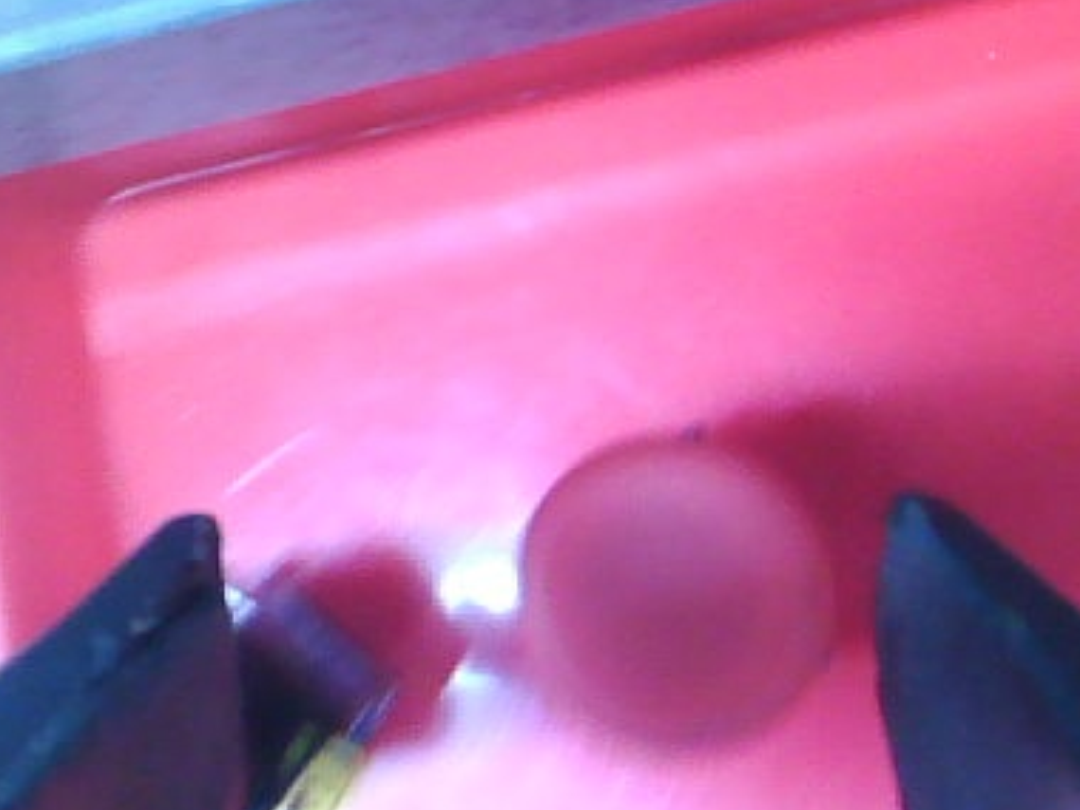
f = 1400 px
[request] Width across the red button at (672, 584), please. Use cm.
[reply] From the image, the width of the red button at (672, 584) is estimated at 3.7 cm.
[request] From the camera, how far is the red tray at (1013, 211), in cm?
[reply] Seen from the camera, the red tray at (1013, 211) lies at a depth of 23.7 cm.
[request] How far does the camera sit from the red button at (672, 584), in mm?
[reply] The range from the camera to the red button at (672, 584) is 162 mm.
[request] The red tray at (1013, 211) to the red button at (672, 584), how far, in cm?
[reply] Measured in 3D, the distance from the red tray at (1013, 211) to the red button at (672, 584) is 10.8 cm.
